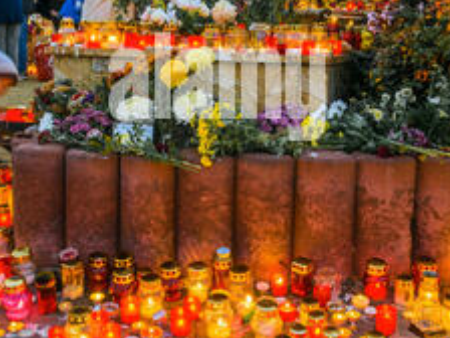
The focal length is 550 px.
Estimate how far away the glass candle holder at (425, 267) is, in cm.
264.5
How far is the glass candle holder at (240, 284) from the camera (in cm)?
252.3
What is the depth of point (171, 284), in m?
2.539
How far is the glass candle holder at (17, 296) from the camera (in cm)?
238.1
